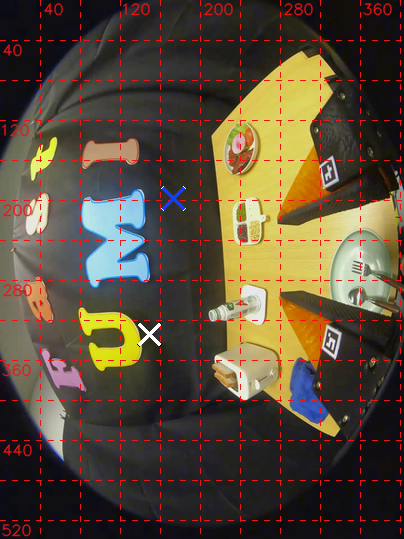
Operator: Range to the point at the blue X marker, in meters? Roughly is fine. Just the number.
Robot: 0.63
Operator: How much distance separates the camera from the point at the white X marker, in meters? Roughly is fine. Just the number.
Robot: 0.61
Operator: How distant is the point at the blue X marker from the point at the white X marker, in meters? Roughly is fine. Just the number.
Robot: 0.51
